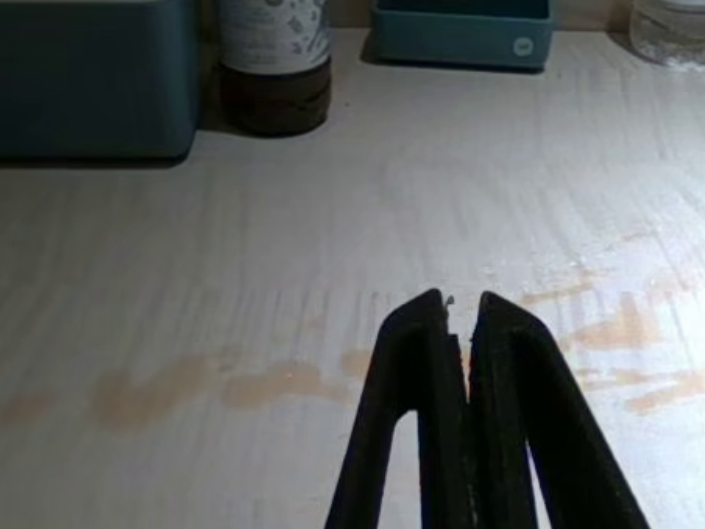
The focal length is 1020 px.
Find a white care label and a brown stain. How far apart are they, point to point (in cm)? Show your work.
White care label: pixel (265, 8), depth ≈ 52.8 cm
Brown stain: pixel (127, 403), depth ≈ 40.2 cm
Offset across the image ≈ 20.5 cm
Depth offset = 52.8 - 40.2 = 12.6 cm
Distance = sqrt(offset across the image^2 + depth offset^2) = sqrt(20.5^2 + 12.6^2) = 24.1 cm
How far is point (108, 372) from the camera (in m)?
0.415
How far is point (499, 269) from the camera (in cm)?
47.7
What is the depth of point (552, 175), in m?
0.549
